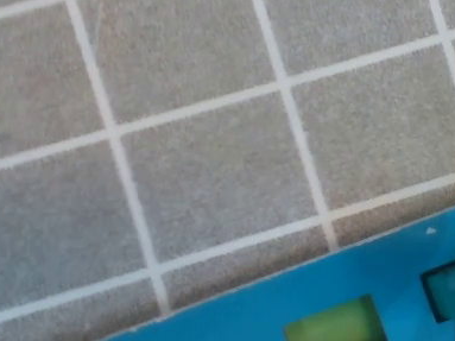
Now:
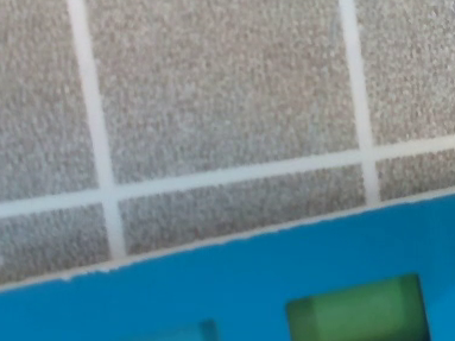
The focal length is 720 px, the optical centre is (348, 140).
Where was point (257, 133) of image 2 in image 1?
[248, 215]
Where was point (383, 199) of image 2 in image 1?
[340, 246]
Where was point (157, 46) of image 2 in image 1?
[173, 168]
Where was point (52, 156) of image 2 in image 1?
[114, 250]
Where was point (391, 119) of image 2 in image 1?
[337, 191]
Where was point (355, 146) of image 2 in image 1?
[316, 213]
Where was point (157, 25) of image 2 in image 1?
[171, 154]
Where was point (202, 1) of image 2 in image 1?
[199, 134]
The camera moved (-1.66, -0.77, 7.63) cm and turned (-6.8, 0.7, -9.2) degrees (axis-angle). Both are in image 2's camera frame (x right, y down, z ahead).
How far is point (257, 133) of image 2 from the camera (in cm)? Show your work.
Match in image 1: (248, 215)
Lens distortion: small
With the camera's turn undone = (248, 215) rotated by (6.8, -0.7, 9.2) degrees = (236, 112)
Disparity in x = 236 - 257 = -21 px
Pixels from centre = 236 - 348 = -112 px
Depth = (focal length * move right - pixels from centre * move ahead) / disparity = (720 * (-1.66) - (-112) * 7.63) / (-21) = (-1195.2 - (-854.56)) / (-21) = -340.64 / (-21) = 16.2 cm
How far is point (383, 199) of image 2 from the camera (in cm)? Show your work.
Match in image 1: (340, 246)
Lens distortion: small
With the camera's turn undone = (340, 246) rotated by (6.8, -0.7, 9.2) degrees = (321, 157)
Disparity in x = 321 - 383 = -62 px
Pixels from centre = 321 - 348 = -27 px
Depth = (focal length * move right - pixels from centre * move ahead) / disparity = (720 * (-1.66) - (-27) * 7.63) / (-62) = (-1195.2 - (-206.01)) / (-62) = -989.19 / (-62) = 16.0 cm
